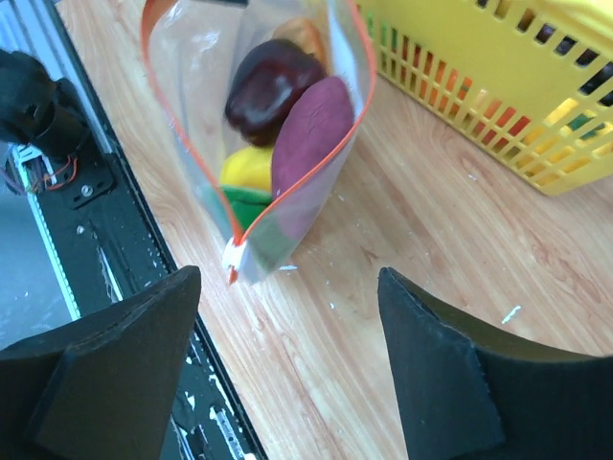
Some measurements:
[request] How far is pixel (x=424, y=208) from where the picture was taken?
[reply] About 42.8 cm
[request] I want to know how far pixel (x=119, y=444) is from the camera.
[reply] About 8.6 cm
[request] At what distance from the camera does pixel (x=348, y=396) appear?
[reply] About 38.9 cm
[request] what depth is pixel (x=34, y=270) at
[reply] About 47.1 cm
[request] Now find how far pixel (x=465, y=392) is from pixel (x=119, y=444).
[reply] About 7.8 cm
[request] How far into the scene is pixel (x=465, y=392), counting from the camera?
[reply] About 7.1 cm
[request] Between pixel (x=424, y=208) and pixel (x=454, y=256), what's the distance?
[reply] About 6.3 cm
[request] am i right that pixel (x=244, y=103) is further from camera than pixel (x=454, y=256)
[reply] Nope
